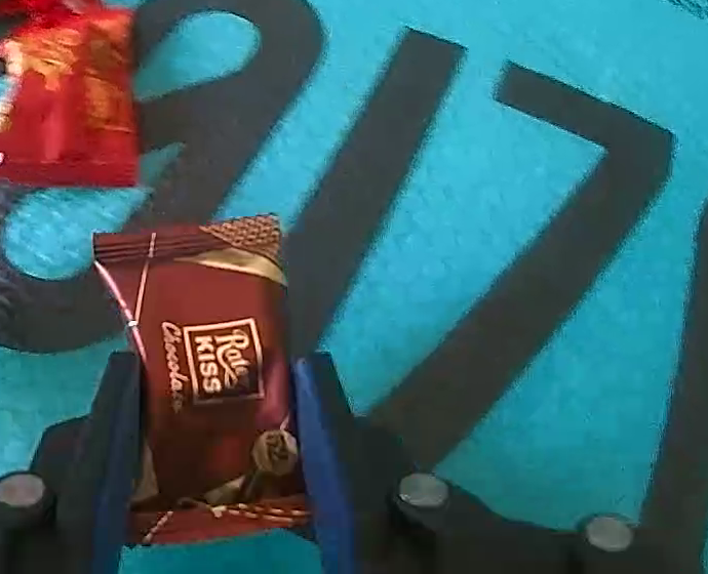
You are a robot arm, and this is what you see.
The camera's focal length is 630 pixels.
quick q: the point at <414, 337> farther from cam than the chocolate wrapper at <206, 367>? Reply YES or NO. YES
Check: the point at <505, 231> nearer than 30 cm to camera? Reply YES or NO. YES
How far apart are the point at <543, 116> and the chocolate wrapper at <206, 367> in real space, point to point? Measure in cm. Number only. 14.8
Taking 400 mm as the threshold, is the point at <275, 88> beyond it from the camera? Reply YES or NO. NO
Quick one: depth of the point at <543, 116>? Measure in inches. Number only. 8.1
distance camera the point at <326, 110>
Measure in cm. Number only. 19.8
